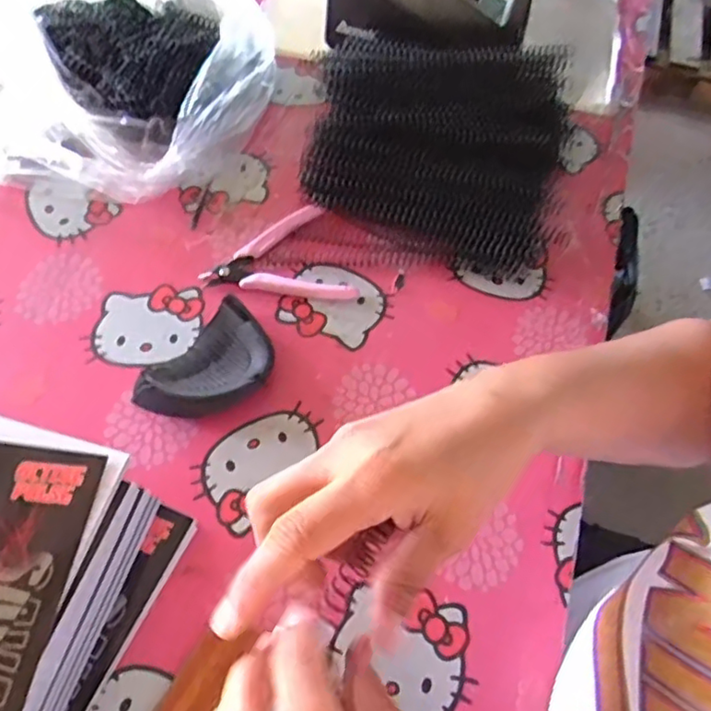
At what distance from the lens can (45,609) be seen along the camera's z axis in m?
0.318

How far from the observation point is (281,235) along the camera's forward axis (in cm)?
52.6

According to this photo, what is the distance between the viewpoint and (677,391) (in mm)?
333

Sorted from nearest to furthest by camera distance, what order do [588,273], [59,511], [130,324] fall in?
[59,511], [130,324], [588,273]

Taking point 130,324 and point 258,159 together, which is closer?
point 130,324

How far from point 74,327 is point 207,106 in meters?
0.226

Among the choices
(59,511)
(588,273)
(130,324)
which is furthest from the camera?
(588,273)

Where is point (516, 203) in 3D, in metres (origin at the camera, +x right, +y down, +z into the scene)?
(0.136, -0.129, 0.526)

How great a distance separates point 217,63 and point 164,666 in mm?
488

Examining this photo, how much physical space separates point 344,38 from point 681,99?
182.2 cm

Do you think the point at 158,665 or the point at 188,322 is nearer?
the point at 158,665

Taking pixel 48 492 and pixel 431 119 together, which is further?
pixel 431 119

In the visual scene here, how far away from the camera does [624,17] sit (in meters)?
0.748

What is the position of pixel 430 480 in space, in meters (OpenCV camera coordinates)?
(0.028, 0.046, 0.230)

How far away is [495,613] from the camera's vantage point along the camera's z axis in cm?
39.0

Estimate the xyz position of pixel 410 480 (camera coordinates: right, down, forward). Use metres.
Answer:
(0.020, 0.046, 0.228)

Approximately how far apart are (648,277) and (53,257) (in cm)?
152.2

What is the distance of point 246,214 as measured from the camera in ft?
1.809

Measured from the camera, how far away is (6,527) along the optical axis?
1.113 feet

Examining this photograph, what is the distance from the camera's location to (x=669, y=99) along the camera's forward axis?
2.019m

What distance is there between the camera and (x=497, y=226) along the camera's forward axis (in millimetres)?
519

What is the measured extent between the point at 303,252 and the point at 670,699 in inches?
15.50

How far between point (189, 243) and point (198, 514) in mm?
233
